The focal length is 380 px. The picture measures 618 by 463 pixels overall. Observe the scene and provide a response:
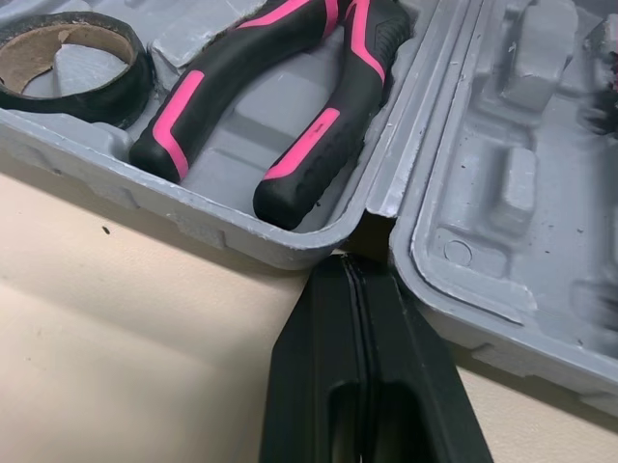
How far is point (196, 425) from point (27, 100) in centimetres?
8.6

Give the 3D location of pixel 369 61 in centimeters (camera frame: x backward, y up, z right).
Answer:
(-10.8, 5.0, 1.6)

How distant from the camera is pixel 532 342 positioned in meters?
0.07

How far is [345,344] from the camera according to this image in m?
0.06

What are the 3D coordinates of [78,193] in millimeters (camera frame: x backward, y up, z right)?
(-103, 11, -64)

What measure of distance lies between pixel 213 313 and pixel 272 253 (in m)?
0.03

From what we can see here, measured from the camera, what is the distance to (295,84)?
0.394ft

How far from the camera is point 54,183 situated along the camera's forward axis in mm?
103

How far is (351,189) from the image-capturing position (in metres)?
0.09

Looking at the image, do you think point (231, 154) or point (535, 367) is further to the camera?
point (231, 154)

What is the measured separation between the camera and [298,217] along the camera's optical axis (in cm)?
8.7

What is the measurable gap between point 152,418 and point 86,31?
0.344 feet

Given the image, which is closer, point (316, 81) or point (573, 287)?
point (573, 287)

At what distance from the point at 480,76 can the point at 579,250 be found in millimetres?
60

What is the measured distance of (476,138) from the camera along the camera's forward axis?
11.8 centimetres

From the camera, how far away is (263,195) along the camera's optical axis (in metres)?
0.08

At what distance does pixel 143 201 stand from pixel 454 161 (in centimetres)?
8.3

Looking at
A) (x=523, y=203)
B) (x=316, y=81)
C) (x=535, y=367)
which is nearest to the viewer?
(x=535, y=367)

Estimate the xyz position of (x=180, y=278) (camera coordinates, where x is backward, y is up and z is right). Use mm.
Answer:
(-96, -11, -34)

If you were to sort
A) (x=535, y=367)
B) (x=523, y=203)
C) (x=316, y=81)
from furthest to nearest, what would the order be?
(x=316, y=81) > (x=523, y=203) > (x=535, y=367)

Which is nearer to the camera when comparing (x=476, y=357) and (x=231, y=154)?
(x=476, y=357)

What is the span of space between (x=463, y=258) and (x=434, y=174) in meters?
0.02

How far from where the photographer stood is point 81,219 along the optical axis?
100 mm
